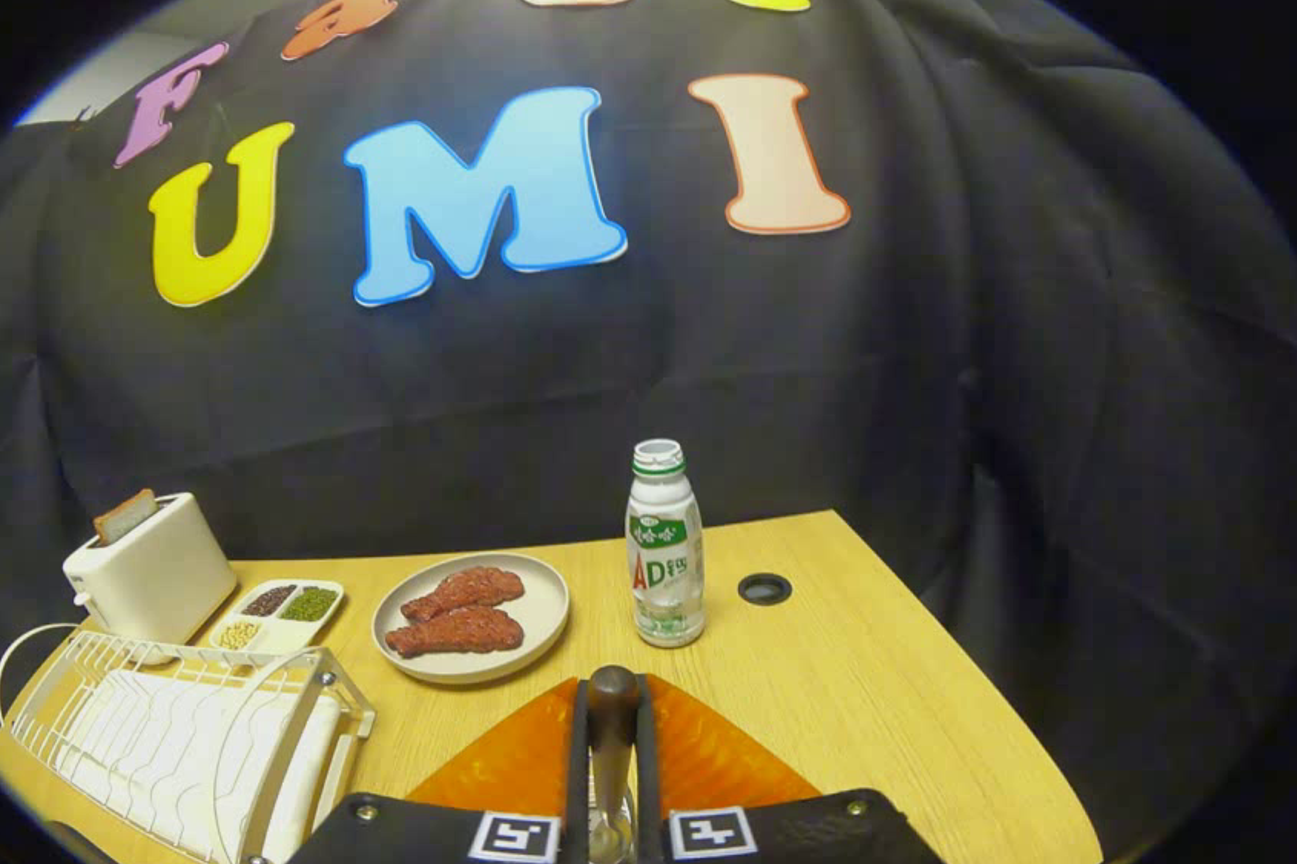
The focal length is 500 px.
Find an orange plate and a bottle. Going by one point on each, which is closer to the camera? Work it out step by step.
Orange plate: pixel (525, 763), depth ≈ 8.8 cm
Bottle: pixel (665, 544), depth ≈ 38.2 cm
Compare the depths: 8.8 < 38.2
Answer: orange plate
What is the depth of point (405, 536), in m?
0.696
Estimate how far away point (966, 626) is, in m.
0.652
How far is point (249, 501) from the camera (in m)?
0.654
